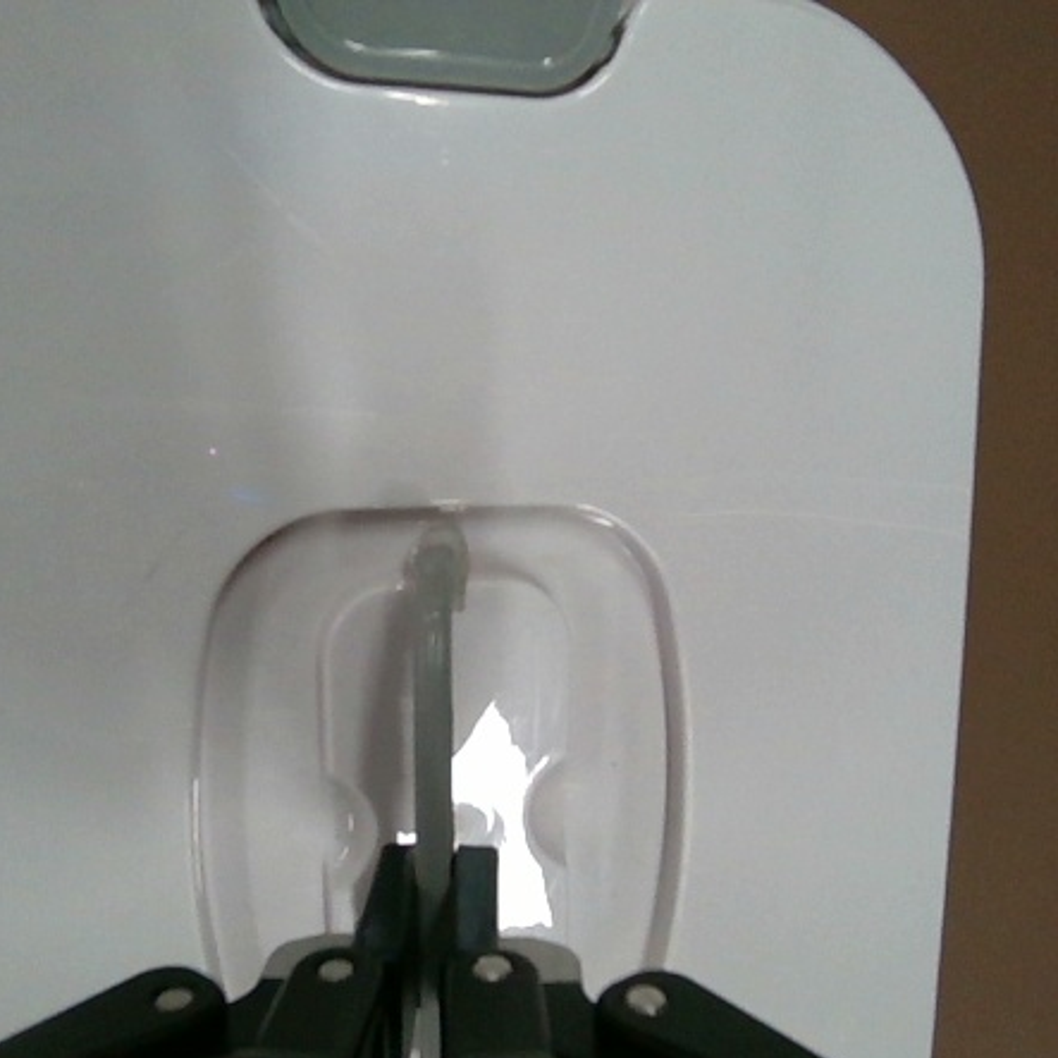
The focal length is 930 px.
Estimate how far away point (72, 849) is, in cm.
17.8
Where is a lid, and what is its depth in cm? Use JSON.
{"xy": [10, 478], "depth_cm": 16.7}
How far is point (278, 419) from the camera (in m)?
0.177
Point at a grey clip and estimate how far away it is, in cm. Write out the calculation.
Position in the image: (438, 37)
Edges: (292, 48), (614, 48)
Size in the image = 614 - 292 = 322 px
Actual size ~ 6.2 cm
Distance = focal length * actual size / size in the image = 930 * 6.2 / 322 = 17.9 cm
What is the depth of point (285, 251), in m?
0.173
